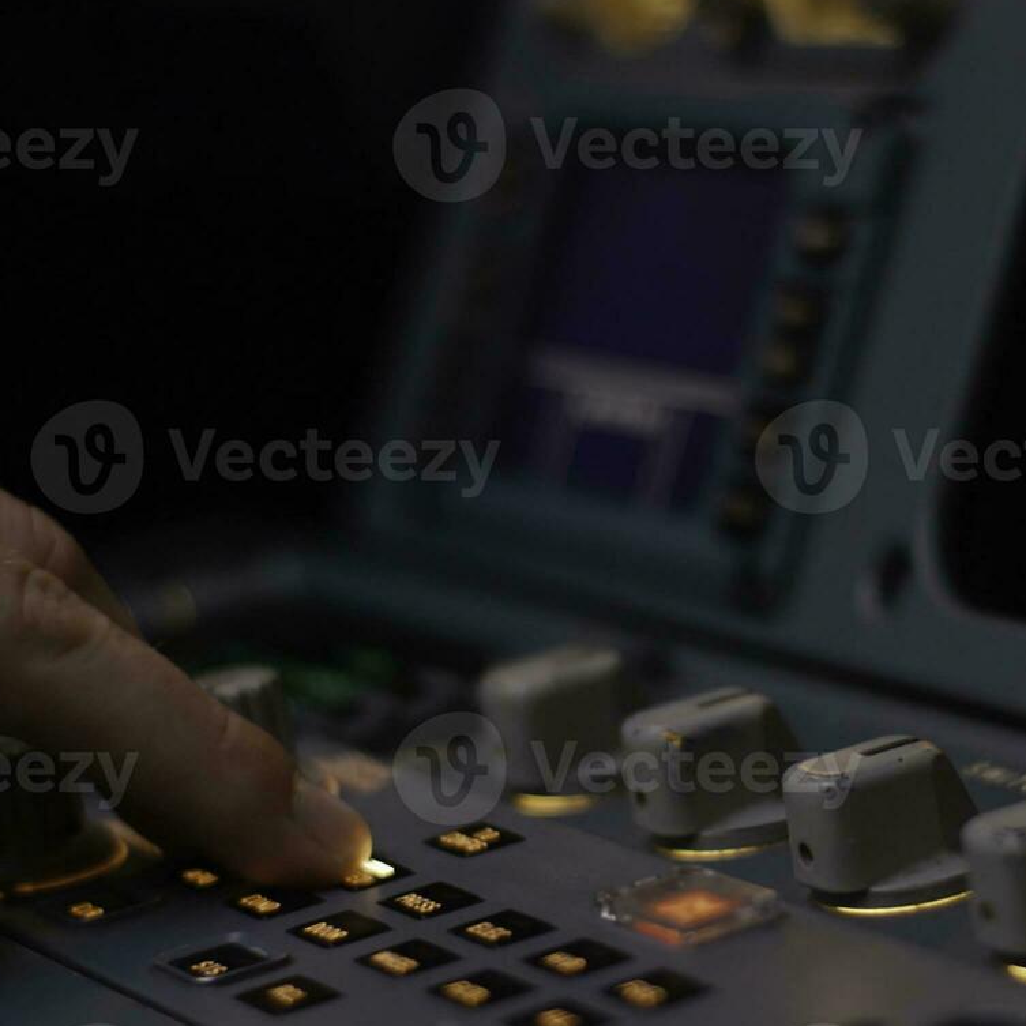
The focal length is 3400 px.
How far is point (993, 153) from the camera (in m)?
0.509
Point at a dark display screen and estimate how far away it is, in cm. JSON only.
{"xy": [642, 331], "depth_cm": 55.8}
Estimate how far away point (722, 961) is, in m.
0.412
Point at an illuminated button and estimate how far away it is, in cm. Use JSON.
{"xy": [690, 905], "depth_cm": 42.8}
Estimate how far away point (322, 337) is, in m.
0.663
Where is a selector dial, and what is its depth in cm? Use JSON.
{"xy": [879, 825], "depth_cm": 42.4}
